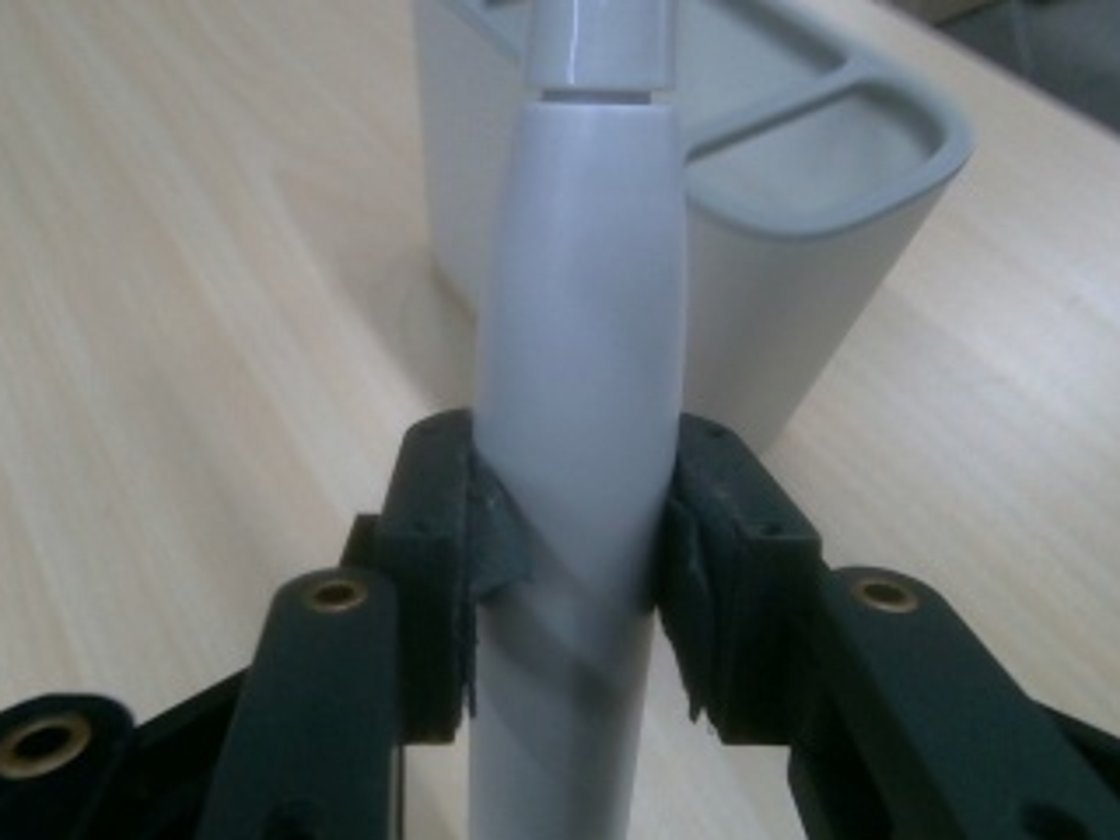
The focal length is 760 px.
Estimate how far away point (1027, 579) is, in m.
0.236
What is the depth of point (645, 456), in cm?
8.8
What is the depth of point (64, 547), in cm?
22.6
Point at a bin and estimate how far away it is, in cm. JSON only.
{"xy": [782, 225], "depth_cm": 14.8}
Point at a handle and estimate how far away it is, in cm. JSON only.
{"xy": [579, 404], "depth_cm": 8.4}
